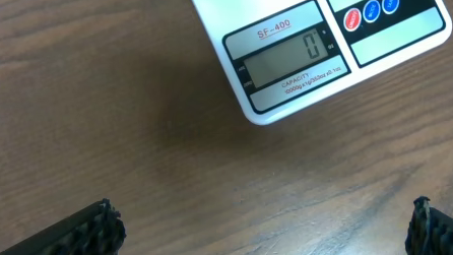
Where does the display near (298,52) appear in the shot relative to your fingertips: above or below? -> above
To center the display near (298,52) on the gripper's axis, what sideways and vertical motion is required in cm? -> right by 2.0 cm, up by 1.1 cm
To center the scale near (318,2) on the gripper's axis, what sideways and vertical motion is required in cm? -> right by 3.3 cm, up by 4.0 cm
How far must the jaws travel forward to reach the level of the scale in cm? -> 15.4 cm
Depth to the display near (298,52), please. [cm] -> 21.2 cm
